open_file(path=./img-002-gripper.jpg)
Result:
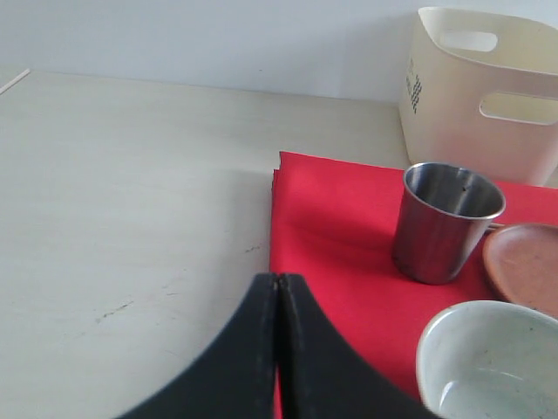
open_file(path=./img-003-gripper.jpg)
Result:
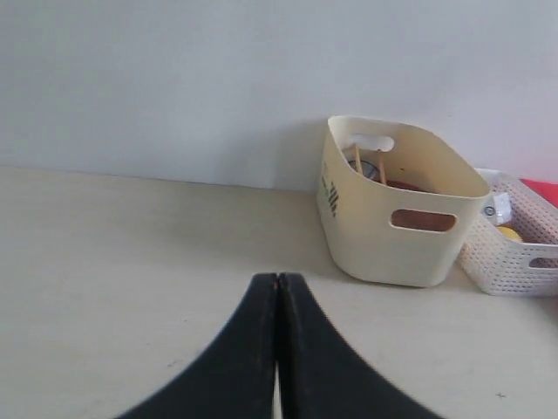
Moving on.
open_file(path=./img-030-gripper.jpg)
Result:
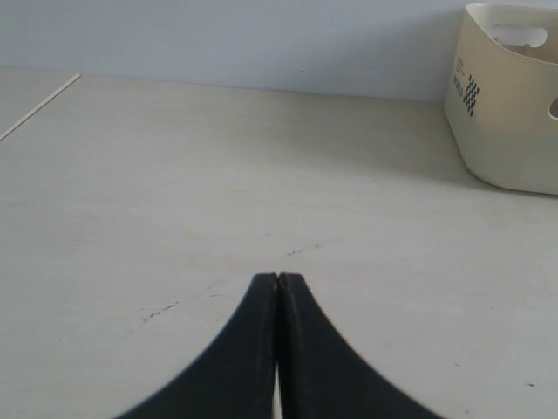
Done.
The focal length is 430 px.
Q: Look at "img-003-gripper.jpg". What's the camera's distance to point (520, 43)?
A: 25.2 inches
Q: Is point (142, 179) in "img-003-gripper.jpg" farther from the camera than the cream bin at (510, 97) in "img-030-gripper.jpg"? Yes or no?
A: yes
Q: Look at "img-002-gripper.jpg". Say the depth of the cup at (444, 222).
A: 12.4 inches
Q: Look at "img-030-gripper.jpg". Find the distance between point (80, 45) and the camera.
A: 26.1 inches
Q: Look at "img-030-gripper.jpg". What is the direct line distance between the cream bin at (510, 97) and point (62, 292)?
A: 17.1 inches
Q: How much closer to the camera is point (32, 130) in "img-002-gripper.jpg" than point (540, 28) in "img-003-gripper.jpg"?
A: 4.4 inches
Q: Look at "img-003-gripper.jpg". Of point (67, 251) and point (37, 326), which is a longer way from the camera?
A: point (67, 251)
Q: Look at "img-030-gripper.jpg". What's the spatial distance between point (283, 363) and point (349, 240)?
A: 12.2 inches
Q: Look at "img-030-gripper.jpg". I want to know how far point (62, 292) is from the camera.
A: 13.3 inches
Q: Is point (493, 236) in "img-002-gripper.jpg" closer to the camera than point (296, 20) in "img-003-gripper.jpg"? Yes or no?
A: yes
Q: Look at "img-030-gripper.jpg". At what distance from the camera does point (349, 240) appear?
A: 15.7 inches
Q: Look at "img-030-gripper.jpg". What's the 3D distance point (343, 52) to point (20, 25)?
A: 19.2 inches
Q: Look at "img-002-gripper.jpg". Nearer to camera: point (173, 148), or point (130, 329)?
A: point (130, 329)
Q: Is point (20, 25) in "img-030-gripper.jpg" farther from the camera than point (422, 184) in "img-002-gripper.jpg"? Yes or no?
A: yes
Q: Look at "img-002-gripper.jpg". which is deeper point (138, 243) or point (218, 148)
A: point (218, 148)
